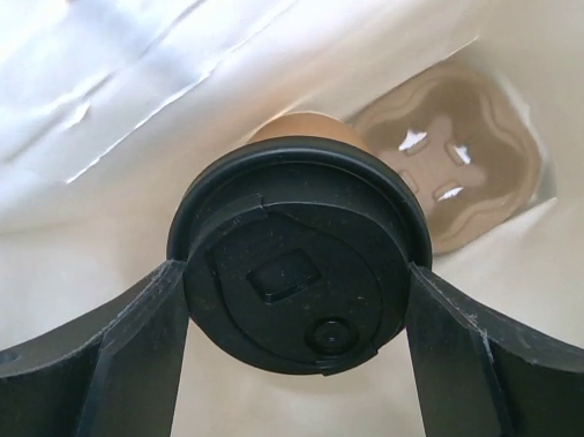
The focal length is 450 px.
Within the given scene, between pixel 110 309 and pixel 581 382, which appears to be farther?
pixel 110 309

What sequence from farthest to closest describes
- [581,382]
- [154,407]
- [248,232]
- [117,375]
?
[248,232] > [154,407] > [117,375] > [581,382]

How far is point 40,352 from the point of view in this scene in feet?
0.252

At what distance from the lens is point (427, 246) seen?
0.466ft

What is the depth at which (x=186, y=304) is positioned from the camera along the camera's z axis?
13.9 centimetres

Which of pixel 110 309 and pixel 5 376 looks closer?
pixel 5 376

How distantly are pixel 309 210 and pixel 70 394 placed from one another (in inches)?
2.91

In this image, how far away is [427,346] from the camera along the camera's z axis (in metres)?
0.119

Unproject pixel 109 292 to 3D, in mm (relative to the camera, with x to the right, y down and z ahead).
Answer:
(-112, 45, 282)

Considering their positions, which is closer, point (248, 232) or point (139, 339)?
point (139, 339)

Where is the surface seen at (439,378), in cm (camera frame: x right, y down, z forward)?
(3.6, 3.9, 10.9)

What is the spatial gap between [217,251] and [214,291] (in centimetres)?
1.4

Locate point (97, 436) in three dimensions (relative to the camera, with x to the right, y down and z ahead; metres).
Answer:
(-0.034, 0.038, 0.080)

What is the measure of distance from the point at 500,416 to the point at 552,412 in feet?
0.058

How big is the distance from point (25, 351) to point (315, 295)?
0.082 m

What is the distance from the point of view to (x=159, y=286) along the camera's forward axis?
119 millimetres

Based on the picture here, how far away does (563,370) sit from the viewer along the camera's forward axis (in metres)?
0.059

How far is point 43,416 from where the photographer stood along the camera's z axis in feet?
0.209

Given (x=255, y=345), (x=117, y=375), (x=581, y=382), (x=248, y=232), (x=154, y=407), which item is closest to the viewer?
(x=581, y=382)

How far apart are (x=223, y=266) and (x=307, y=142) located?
4.5 cm

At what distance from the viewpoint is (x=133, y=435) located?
0.097 m

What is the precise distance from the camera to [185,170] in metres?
0.283

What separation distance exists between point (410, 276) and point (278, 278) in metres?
0.040
